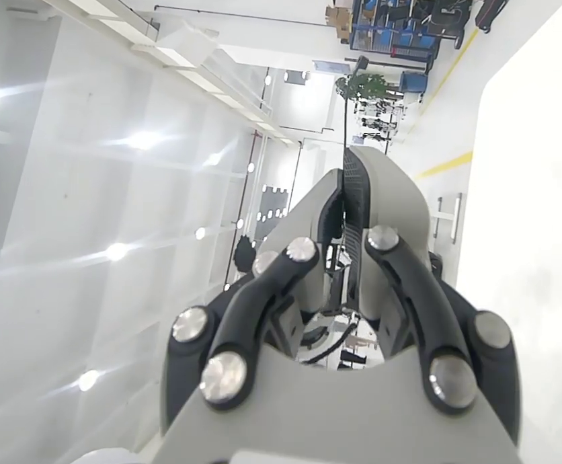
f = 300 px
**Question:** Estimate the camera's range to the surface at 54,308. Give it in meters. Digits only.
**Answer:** 5.268

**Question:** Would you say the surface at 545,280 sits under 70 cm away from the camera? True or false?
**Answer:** True

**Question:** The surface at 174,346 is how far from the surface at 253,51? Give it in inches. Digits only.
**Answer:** 234.4

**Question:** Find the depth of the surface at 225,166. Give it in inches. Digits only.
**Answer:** 317.1

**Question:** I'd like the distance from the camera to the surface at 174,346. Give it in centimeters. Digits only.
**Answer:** 8.1

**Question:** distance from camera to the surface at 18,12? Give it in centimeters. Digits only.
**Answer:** 410.8

